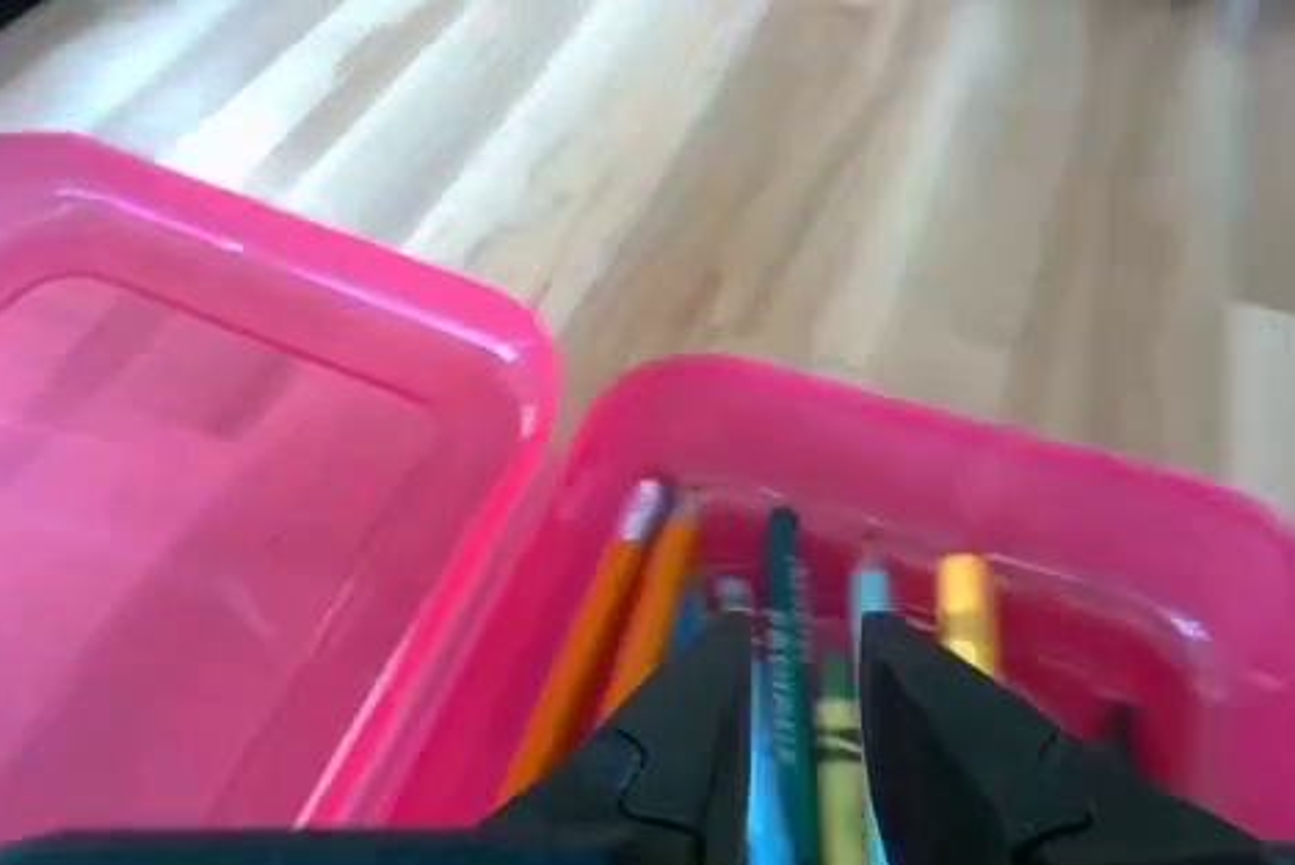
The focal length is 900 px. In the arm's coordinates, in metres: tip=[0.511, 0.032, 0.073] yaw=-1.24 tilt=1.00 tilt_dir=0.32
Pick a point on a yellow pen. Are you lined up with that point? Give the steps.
Yellow pen: at (965, 581)
Spot straight below the gripper: (792, 812)
Offset right in the image ≈ 0.036 m
Offset up in the image ≈ 0.045 m
Image right, in the arm's axes = (cos(yaw), sin(yaw)) = (cos(-1.24), sin(-1.24)) = (0.325, -0.946)
Image up, in the arm's axes = (-sin(yaw), cos(yaw)) = (0.946, 0.325)
Move = offset right × image right + offset up × image up = 0.036 × (0.325, -0.946) + 0.045 × (0.946, 0.325) = (0.054, -0.019) m
New position = tip + move = (0.511, 0.032) + (0.054, -0.019) = (0.565, 0.013) m
Length of the move = √(0.054² + (-0.019)²) = 0.057 m
Lined up (within 0.02 m)? 0.057 ≥ 0.02, so no
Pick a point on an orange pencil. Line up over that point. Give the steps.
Orange pencil: at (592, 634)
Spot straight below the gripper: (792, 812)
Offset right in the image ≈ -0.036 m
Offset up in the image ≈ 0.033 m
Image right, in the arm's axes = (cos(yaw), sin(yaw)) = (cos(-1.24), sin(-1.24)) = (0.325, -0.946)
Image up, in the arm's axes = (-sin(yaw), cos(yaw)) = (0.946, 0.325)
Move = offset right × image right + offset up × image up = -0.036 × (0.325, -0.946) + 0.033 × (0.946, 0.325) = (0.020, 0.045) m
New position = tip + move = (0.511, 0.032) + (0.020, 0.045) = (0.531, 0.077) m
Length of the move = √(0.020² + 0.045²) = 0.049 m
Already lined up (within 0.02 m)? 0.049 ≥ 0.02, so no
